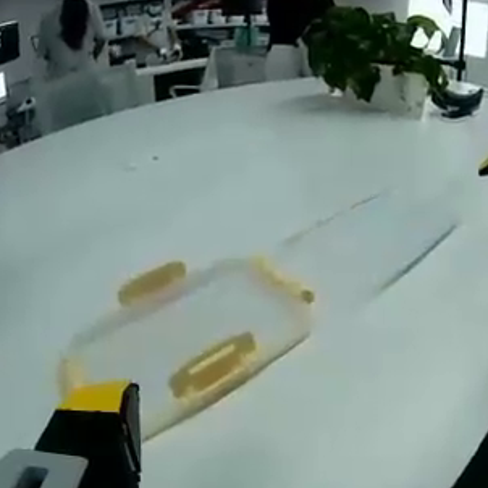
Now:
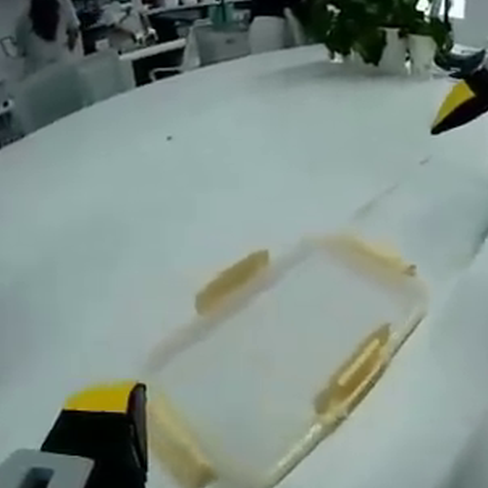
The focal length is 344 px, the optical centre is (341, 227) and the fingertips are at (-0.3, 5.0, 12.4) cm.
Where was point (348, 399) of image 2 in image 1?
[205, 390]
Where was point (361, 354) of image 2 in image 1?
[214, 354]
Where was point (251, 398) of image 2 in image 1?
[140, 377]
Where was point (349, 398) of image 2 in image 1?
[207, 389]
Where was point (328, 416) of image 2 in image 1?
[185, 400]
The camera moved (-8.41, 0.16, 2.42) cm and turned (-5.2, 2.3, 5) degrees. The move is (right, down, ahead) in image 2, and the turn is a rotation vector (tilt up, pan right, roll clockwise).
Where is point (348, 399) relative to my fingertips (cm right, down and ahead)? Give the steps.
Same point in image 1: (205, 390)
Lens distortion: too large to triangulate
Estimated depth ≈ 15.6 cm
Right of the camera ≈ 0.4 cm
Down from the camera ≈ 8.6 cm
Offset = (right, down, depth) - fingertips = (0.4, 8.6, 15.6) - (-0.3, 5.0, 12.4) = (0.7, 3.6, 3.2) cm
Is that point where the fingertips would close? no
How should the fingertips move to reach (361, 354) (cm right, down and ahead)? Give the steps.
Same point in image 1: (214, 354)
Lens distortion: too large to triangulate
Estimated depth ≈ 15.9 cm
Right of the camera ≈ 1.0 cm
Down from the camera ≈ 6.2 cm
Offset = (right, down, depth) - fingertips = (1.0, 6.2, 15.9) - (-0.3, 5.0, 12.4) = (1.3, 1.2, 3.5) cm
Is that point where the fingertips would close? no
